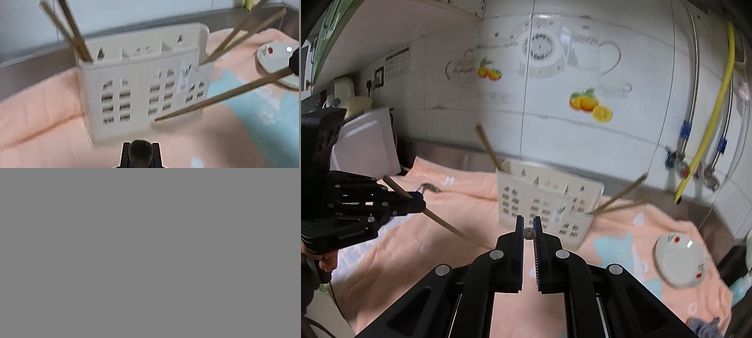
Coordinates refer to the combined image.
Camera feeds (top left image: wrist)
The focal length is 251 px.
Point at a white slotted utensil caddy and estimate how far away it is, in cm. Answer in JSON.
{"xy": [145, 85], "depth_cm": 30.7}
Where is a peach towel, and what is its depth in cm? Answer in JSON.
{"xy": [42, 150], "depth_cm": 33.5}
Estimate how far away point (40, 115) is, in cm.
34.5
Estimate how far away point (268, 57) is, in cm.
55.7
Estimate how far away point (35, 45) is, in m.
0.35
